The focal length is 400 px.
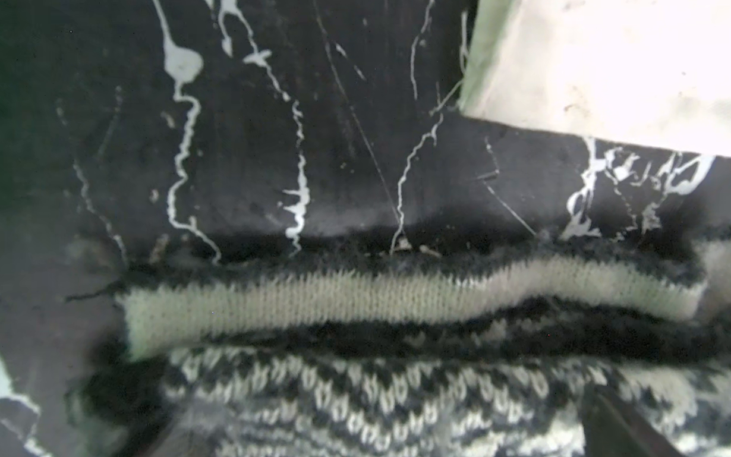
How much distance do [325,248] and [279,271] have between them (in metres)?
0.012

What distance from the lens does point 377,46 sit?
0.086 meters

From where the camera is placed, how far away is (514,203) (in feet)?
0.355

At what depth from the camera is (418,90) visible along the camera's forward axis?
0.092 metres

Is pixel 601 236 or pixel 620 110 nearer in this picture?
pixel 620 110

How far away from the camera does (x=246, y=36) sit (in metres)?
0.082

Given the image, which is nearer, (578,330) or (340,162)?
(340,162)

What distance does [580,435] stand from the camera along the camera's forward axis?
0.324ft

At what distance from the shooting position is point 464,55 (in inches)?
3.54

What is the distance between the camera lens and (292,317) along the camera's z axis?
0.105 metres

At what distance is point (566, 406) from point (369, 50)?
0.090 metres

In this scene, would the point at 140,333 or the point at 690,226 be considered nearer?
the point at 140,333

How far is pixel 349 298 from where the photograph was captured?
106 millimetres

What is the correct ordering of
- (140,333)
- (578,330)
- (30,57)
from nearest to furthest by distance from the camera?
(30,57), (140,333), (578,330)

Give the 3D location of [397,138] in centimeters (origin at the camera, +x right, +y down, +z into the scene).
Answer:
(0.8, -2.1, 9.5)

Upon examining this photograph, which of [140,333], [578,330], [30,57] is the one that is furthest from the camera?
[578,330]

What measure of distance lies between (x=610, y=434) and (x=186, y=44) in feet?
0.386

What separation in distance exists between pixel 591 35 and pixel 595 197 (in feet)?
0.152

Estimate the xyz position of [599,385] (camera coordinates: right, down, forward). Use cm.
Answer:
(5.5, 3.4, 9.3)

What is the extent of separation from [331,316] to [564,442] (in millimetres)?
64

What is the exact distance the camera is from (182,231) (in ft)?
0.312

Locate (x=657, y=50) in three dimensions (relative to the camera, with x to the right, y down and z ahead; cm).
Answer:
(7.3, -4.2, 9.0)
